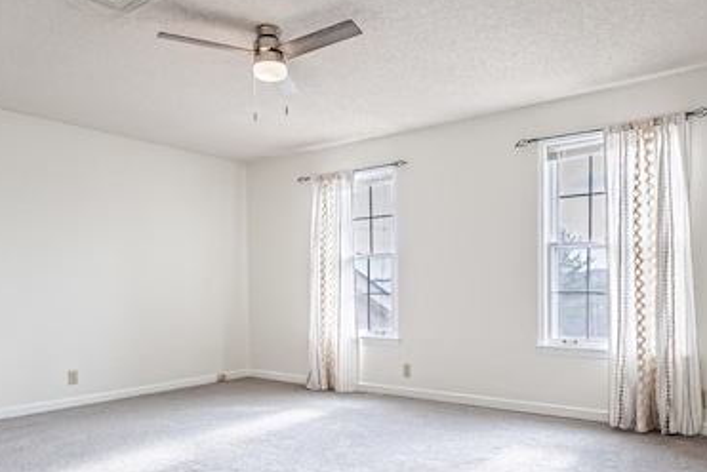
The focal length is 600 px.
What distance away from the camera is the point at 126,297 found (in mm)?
5884

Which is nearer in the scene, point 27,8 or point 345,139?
point 27,8

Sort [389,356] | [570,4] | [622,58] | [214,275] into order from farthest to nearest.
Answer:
[214,275], [389,356], [622,58], [570,4]

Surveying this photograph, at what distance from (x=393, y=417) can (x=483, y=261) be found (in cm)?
153

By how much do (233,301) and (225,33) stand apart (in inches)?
152

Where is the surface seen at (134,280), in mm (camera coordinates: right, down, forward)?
(-2138, 459, 5963)

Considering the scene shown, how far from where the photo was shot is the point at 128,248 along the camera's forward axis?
5.94 m

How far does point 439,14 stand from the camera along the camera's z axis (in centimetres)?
335

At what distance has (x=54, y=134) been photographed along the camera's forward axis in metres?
5.47

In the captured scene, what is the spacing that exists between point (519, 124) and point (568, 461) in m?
2.75

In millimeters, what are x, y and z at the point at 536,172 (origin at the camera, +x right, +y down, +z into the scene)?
(1490, -505, 4835)

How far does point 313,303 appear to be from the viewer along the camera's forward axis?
6.15 m

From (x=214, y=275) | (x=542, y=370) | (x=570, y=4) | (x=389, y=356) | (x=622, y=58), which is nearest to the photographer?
(x=570, y=4)

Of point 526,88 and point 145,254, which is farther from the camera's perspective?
point 145,254

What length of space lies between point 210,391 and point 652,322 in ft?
13.6

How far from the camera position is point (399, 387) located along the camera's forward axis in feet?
18.3

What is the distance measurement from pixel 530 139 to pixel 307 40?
2.32 metres

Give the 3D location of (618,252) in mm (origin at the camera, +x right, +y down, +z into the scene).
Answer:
(1934, 125, 4265)

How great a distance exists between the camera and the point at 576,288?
4650mm

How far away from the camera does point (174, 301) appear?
6.30 m

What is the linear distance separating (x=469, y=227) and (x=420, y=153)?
0.88 metres

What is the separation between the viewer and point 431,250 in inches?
214

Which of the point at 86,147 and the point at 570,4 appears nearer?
the point at 570,4
